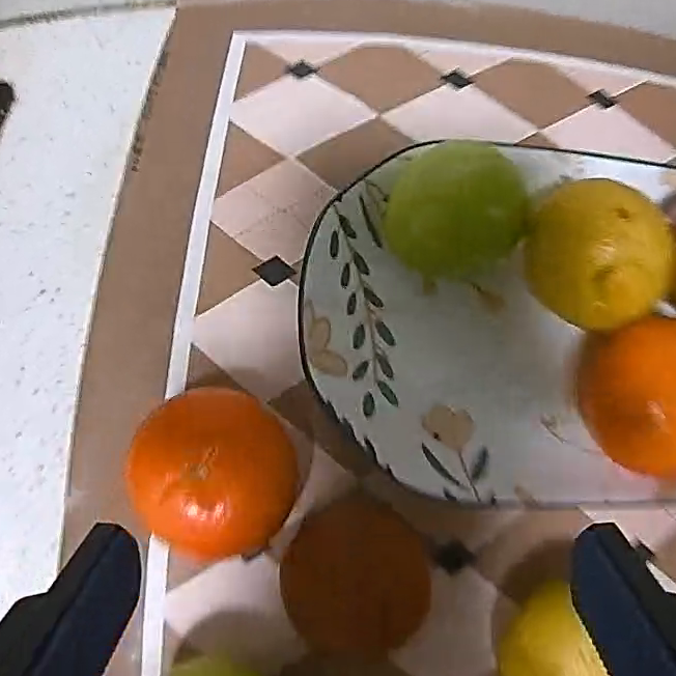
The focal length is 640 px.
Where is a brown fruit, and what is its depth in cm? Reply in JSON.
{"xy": [356, 576], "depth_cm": 19.6}
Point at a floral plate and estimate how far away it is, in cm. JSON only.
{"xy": [379, 326], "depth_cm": 26.2}
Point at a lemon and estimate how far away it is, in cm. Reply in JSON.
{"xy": [551, 654], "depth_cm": 19.1}
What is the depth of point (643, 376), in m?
0.211
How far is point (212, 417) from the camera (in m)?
0.215
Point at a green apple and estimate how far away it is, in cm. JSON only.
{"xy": [454, 208], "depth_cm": 22.9}
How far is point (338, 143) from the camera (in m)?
0.298
